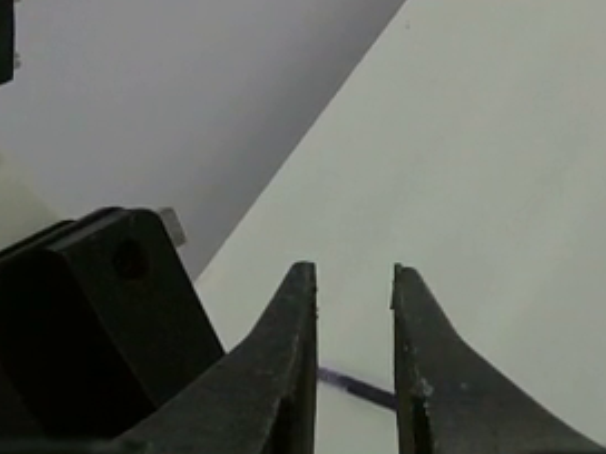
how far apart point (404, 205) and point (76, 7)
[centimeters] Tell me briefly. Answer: The segment joining point (404, 205) and point (76, 7) has a length of 30.8cm.
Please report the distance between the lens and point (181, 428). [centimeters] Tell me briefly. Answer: The camera sees point (181, 428) at a depth of 8.5cm.
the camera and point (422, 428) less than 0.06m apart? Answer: No.
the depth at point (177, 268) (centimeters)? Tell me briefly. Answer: The camera is separated from point (177, 268) by 17.7cm.
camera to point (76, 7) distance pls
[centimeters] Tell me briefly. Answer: From the viewpoint of this photo, point (76, 7) is 69.5cm away.
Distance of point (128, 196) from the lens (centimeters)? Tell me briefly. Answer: The camera is separated from point (128, 196) by 75.3cm.
